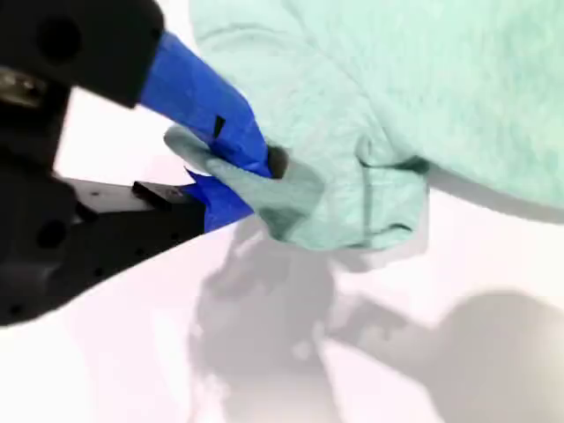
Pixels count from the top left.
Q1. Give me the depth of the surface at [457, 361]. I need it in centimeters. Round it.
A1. 9

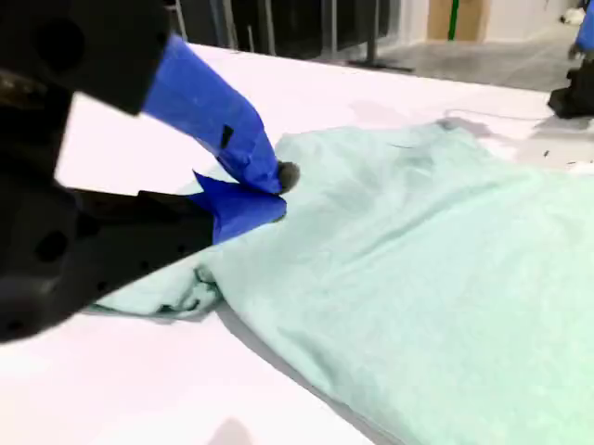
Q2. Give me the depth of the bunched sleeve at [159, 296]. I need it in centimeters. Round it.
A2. 19

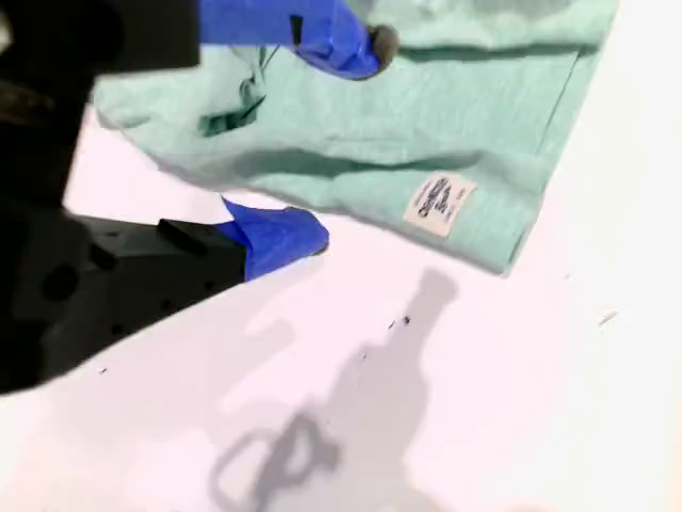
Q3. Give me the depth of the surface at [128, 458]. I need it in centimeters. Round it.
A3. 23

